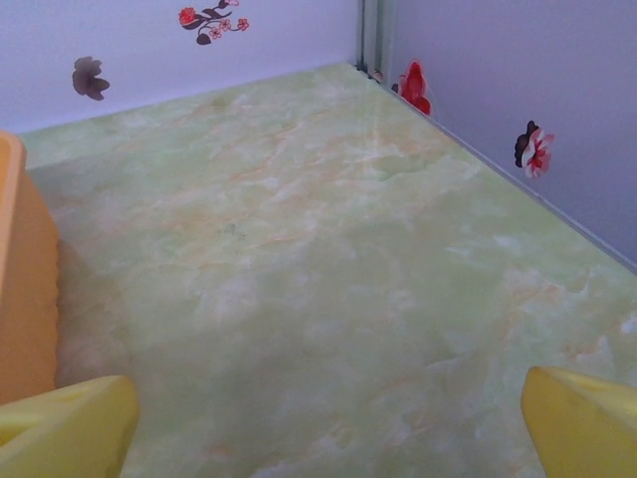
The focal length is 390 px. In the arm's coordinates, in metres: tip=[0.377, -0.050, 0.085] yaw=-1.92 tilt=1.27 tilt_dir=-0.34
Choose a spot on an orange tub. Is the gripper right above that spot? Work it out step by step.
Orange tub: at (27, 226)
Going straight down, the gripper lands: below the picture
Gap right in the picture ≈ -0.144 m
Gap up in the picture ≈ 0.097 m
Picture right, in the arm's axes = (cos(yaw), sin(yaw)) = (cos(-1.92), sin(-1.92)) = (-0.342, -0.940)
Picture up, in the arm's axes = (-sin(yaw), cos(yaw)) = (0.940, -0.342)
Move = gap right × picture right + gap up × picture up = -0.144 × (-0.342, -0.940) + 0.097 × (0.940, -0.342) = (0.140, 0.102) m
Goal = tip + move = (0.377, -0.050) + (0.140, 0.102) = (0.517, 0.052) m
Length of the move = √(0.140² + 0.102²) = 0.173 m
Lined up (within 0.02 m)? 0.173 ≥ 0.02, so no
